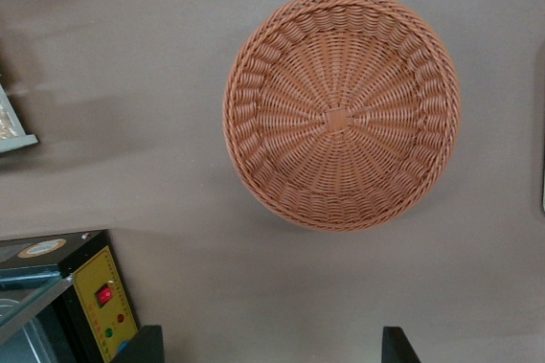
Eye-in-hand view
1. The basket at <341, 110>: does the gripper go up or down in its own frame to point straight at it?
up
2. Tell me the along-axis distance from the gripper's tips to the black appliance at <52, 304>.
301 mm
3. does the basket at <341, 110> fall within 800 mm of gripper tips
yes
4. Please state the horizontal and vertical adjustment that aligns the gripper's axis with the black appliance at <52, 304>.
311 mm left and 117 mm down
